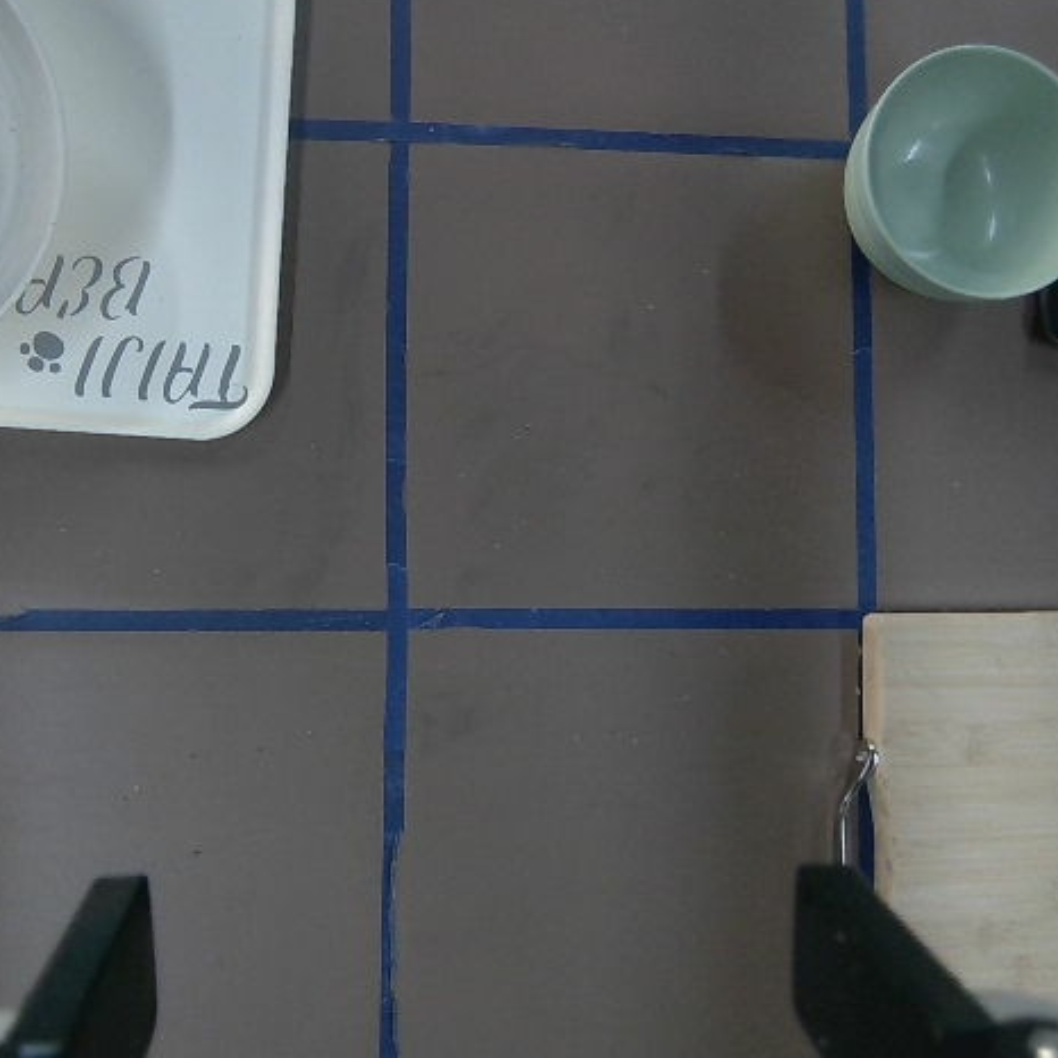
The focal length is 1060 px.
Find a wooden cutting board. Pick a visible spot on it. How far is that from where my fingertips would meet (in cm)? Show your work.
Where the fingertips would meet: at (465, 893), depth ~ 16.0 cm
Wooden cutting board: at (986, 707), depth ~ 51.8 cm
Ahead = object depth - fingertip depth = 51.8 - 16.0 = 35.8 cm
Right of the fingertips ~ 28.2 cm
Down from the fingertips ~ 3.8 cm
Distance = sqrt(ahead**2 + right**2 + down**2) = sqrt(35.8**2 + 28.2**2 + 3.8**2) = 45.7 cm
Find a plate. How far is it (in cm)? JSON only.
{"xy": [3, 132], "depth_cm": 47.9}
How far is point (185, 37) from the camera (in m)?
0.507
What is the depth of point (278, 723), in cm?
49.9
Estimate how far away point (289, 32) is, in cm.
50.9
